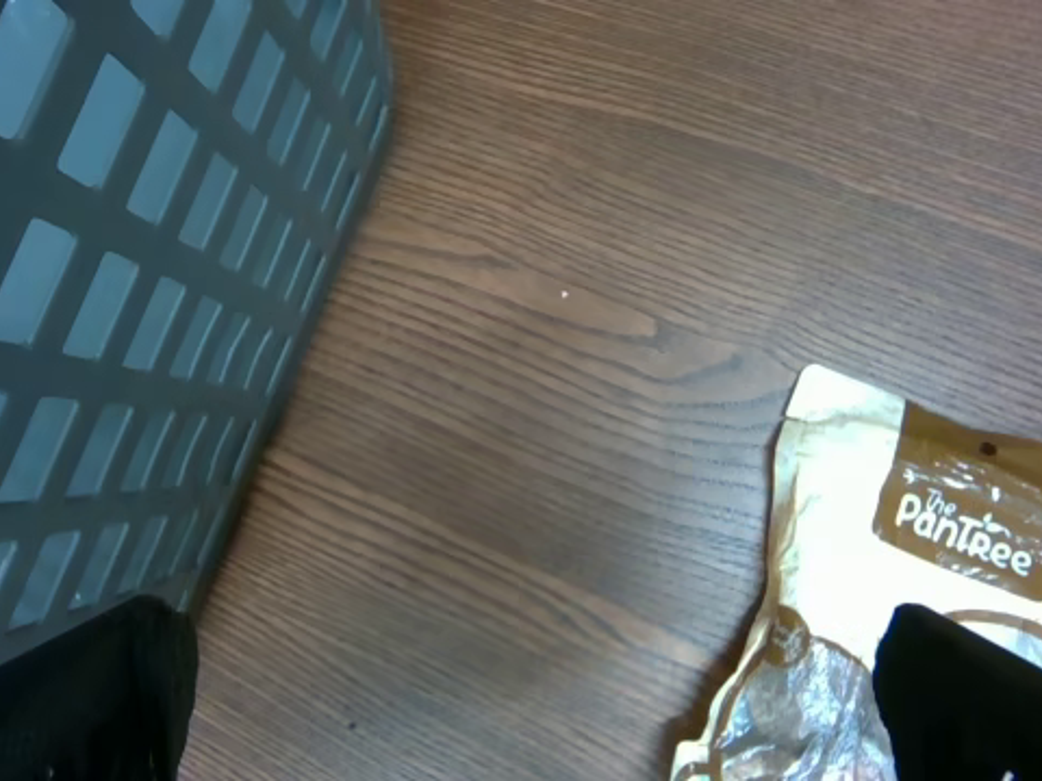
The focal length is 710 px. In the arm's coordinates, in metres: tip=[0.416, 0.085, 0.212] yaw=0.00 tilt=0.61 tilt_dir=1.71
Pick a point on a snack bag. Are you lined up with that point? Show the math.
Snack bag: pixel (964, 521)
Going straight down, the gripper lands at: (564, 540)
Offset right in the image ≈ 0.157 m
Offset up in the image ≈ 0.011 m
Image right, in the arm's axes = (cos(yaw), sin(yaw)) = (cos(0.00), sin(0.00)) = (1.000, 0.000)
Image up, in the arm's axes = (-sin(yaw), cos(yaw)) = (0.000, 1.000)
Move = offset right * image right + offset up * image up = 0.157 * (1.000, 0.000) + 0.011 * (0.000, 1.000) = (0.157, 0.011) m
Goal = tip + move = (0.416, 0.085) + (0.157, 0.011) = (0.573, 0.096) m
Length of the move = sqrt(0.157^2 + 0.011^2) = 0.157 m
Lined up (within 0.02 m)? 0.157 >= 0.02, so no
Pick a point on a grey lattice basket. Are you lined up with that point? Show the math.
Grey lattice basket: pixel (100, 155)
Going straight down, the gripper lands at: (564, 540)
Offset right in the image ≈ -0.095 m
Offset up in the image ≈ 0.092 m
Image right, in the arm's axes = (cos(yaw), sin(yaw)) = (cos(0.00), sin(0.00)) = (1.000, 0.000)
Image up, in the arm's axes = (-sin(yaw), cos(yaw)) = (0.000, 1.000)
Move = offset right * image right + offset up * image up = -0.095 * (1.000, 0.000) + 0.092 * (0.000, 1.000) = (-0.095, 0.092) m
Goal = tip + move = (0.416, 0.085) + (-0.095, 0.092) = (0.321, 0.177) m
Length of the move = sqrt((-0.095)^2 + 0.092^2) = 0.132 m
Lined up (within 0.02 m)? 0.132 >= 0.02, so no
